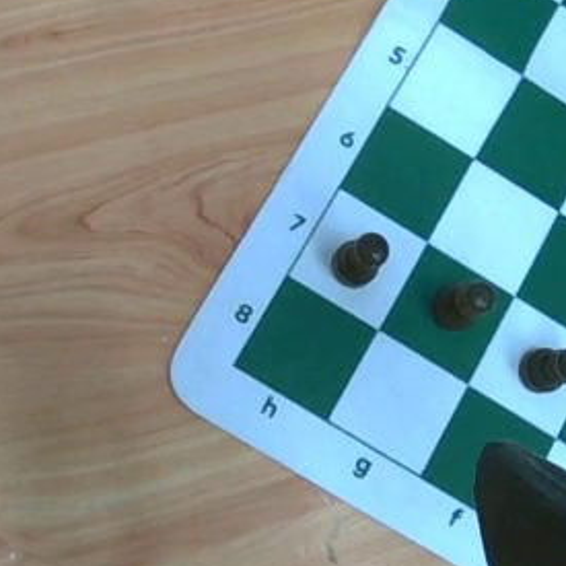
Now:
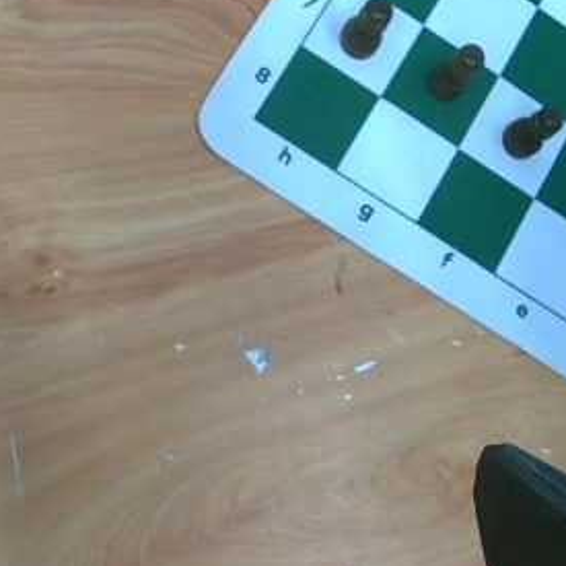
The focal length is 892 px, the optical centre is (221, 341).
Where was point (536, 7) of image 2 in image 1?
[556, 212]
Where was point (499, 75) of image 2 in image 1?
[514, 295]
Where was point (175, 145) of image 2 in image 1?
[144, 400]
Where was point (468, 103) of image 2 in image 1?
[479, 331]
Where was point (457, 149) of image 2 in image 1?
[467, 385]
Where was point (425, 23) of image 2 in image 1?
[428, 239]
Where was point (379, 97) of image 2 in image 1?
[377, 331]
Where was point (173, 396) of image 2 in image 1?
out of view
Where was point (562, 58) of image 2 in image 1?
out of view
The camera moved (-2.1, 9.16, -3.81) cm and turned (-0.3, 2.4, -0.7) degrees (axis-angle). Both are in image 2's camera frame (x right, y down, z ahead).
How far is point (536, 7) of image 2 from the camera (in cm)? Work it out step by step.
In image 1: (556, 212)
Lens distortion: small
Corrected for the turn = (556, 212) rotated by (0.3, -2.4, 0.7) degrees = (516, 213)
Parallax in y = 213 - 7 = 206 px
Pixels from centre = 213 - 341 = -128 px
Depth = (focal length · move down - pixels from centre · move ahead) / parallax = (892 · 9.16 - (-128) · (-3.81)) / 206 = (8170.72 - 487.68) / 206 = 7683.04 / 206 = 37.3 cm
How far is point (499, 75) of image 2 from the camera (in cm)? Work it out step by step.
In image 1: (514, 295)
Lens distortion: small
Corrected for the turn = (514, 295) rotated by (0.3, -2.4, 0.7) degrees = (474, 294)
Parallax in y = 294 - 75 = 219 px
Pixels from centre = 294 - 341 = -47 px
Depth = (focal length · move down - pixels from centre · move ahead) / parallax = (892 · 9.16 - (-47) · (-3.81)) / 219 = (8170.72 - 179.07) / 219 = 7991.65 / 219 = 36.5 cm
